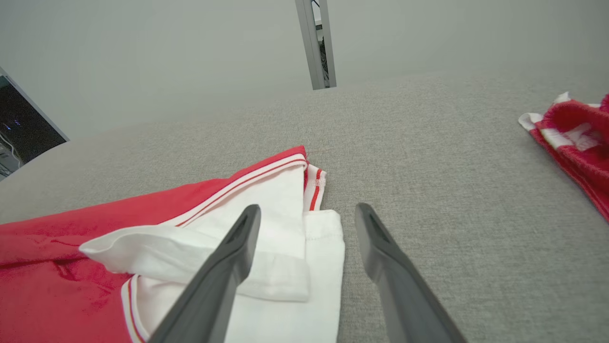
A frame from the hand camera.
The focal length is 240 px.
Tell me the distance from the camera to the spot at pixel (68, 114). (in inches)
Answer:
About 30.6 inches.
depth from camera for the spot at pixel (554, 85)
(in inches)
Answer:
It's about 9.9 inches away.
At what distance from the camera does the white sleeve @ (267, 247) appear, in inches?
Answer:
The white sleeve @ (267, 247) sits about 5.7 inches away.
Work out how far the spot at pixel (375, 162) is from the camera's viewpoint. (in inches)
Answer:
Roughly 8.0 inches from the viewpoint.
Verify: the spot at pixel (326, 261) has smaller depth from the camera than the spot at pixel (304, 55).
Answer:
Yep.
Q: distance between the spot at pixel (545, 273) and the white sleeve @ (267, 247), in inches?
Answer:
Straight line: 6.1 inches.
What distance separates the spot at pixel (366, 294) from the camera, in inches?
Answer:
It's about 5.1 inches away.
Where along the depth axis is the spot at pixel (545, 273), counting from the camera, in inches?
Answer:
Roughly 4.7 inches from the viewpoint.
